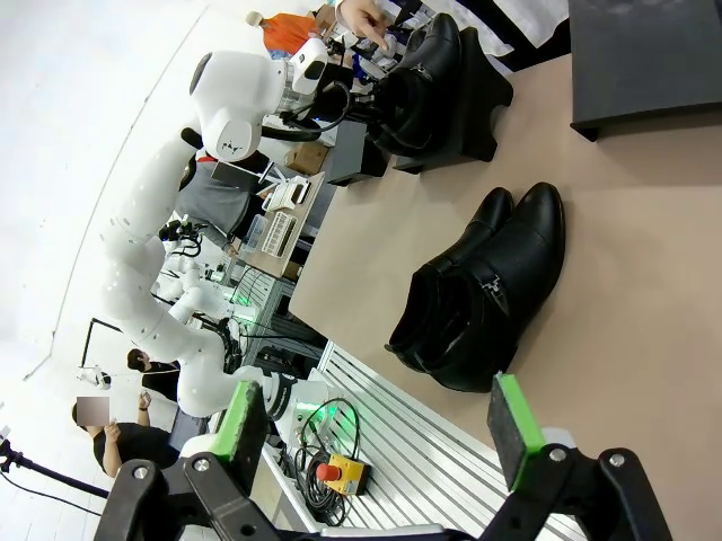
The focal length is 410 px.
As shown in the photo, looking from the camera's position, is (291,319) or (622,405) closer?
(622,405)

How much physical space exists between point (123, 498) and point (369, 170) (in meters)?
0.956

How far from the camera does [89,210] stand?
3.911 metres

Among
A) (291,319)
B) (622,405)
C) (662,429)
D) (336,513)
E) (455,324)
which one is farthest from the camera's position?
(291,319)

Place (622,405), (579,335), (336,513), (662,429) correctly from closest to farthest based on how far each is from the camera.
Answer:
(662,429) → (622,405) → (579,335) → (336,513)

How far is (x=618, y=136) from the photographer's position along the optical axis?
41.5cm

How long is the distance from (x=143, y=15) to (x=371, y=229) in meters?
5.091

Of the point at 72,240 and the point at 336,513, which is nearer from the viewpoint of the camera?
the point at 336,513

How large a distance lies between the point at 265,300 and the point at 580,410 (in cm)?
186.8

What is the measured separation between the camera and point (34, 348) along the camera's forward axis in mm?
3575

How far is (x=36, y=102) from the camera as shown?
3.375 metres

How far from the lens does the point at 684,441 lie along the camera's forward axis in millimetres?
245

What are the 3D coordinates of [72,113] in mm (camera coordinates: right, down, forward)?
(-3391, -1941, 3650)

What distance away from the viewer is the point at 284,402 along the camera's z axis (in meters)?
1.009

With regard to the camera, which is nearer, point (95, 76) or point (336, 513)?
point (336, 513)

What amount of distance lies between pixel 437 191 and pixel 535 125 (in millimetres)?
233

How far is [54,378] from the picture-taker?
370.3cm

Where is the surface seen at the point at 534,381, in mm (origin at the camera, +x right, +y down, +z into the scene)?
(190, 114, 415)

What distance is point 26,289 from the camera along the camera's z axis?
11.605 ft

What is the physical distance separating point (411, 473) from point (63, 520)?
404.5 centimetres

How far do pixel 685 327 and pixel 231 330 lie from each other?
2.058 m

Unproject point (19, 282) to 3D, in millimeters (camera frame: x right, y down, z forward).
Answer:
(-3908, 41, 3489)

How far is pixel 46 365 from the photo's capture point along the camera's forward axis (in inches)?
146.10
